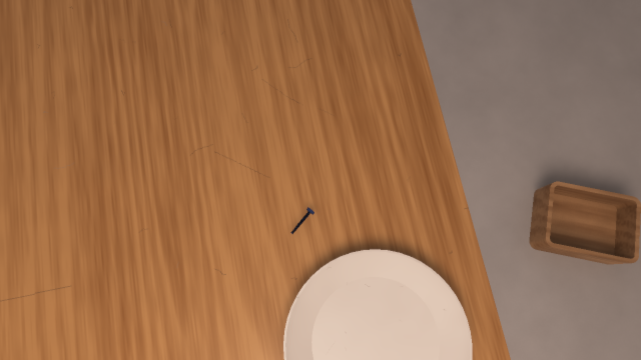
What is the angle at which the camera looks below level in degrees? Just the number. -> 77
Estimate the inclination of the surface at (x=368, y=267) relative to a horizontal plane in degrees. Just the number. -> 31
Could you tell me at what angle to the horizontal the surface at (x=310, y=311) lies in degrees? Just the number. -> 31
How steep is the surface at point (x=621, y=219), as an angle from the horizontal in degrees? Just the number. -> 89
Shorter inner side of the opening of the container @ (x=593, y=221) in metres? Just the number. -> 0.046
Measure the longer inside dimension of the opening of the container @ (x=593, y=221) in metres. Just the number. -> 0.065
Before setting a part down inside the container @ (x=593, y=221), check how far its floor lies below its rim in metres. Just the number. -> 0.024
